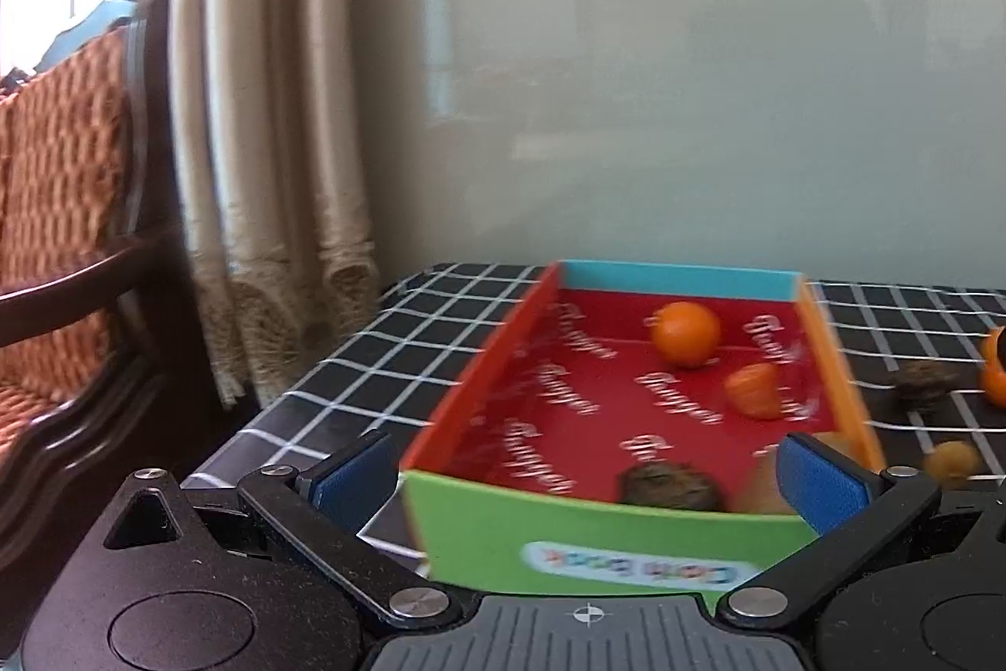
- If the photo were read like a map with north at the top, which of the orange located at 686,333 or the dark brown fruit located at 656,483 would be further north?
- The orange
- After spinning the image a full circle, would the dark brown fruit located at 656,483 lie right or left of centre?
- Right
- Cropping in from just one edge, from which edge, top or bottom, would the orange located at 686,333 survive longer than the dark brown fruit located at 656,483?
- Bottom
